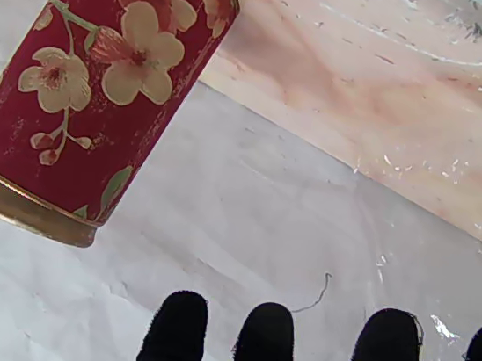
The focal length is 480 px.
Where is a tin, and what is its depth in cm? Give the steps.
Location: (98, 74)
Edges: (25, 35), (166, 125)
Size in pixels = √((166 - 25)² + (125 - 35)²) = 167 px
Real size ≈ 9.7 cm
Distance from the camera = focal length × real size / size in pixels = 480 × 9.7 / 167 = 27.9 cm
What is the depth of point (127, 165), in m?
0.302
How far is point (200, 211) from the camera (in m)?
0.517
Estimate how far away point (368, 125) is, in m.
0.377
